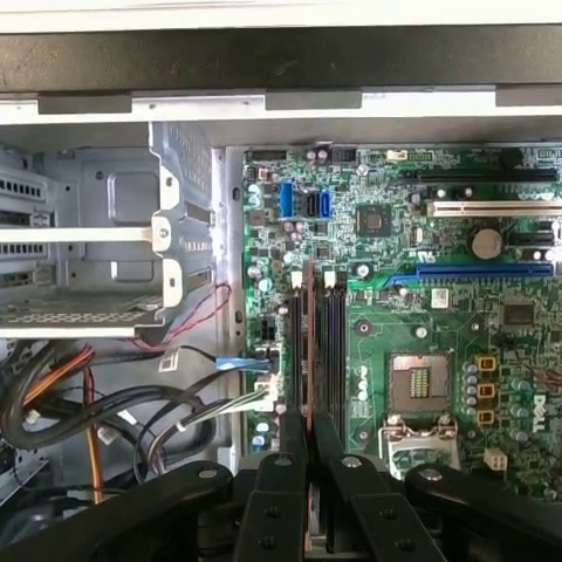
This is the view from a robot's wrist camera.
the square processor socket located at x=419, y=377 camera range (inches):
12.5
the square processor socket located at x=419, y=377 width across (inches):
1.6
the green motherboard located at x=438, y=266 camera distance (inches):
12.2
